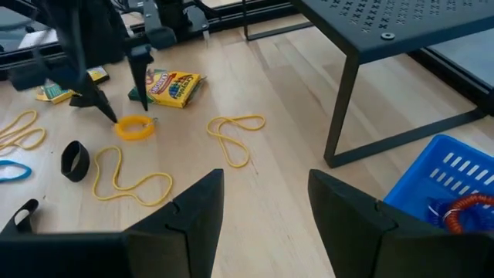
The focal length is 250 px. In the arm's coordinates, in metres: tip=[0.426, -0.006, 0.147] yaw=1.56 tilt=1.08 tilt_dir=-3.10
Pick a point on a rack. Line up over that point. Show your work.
Rack: at (401, 31)
Spot straight below the gripper: (275, 272)
Offset right in the picture ~ 0.108 m
Offset up in the picture ~ 0.129 m
Picture right, in the arm's axes = (cos(yaw), sin(yaw)) = (cos(1.56), sin(1.56)) = (0.011, 1.000)
Picture up, in the arm's axes = (-sin(yaw), cos(yaw)) = (-1.000, 0.011)
Move = offset right * picture right + offset up * picture up = 0.108 * (0.011, 1.000) + 0.129 * (-1.000, 0.011) = (-0.128, 0.109) m
Goal = tip + move = (0.426, -0.006) + (-0.128, 0.109) = (0.298, 0.103) m
Length of the move = sqrt((-0.128)**2 + 0.109**2) = 0.168 m
Lined up before the move (within 0.02 m)? 0.168 >= 0.02, so no
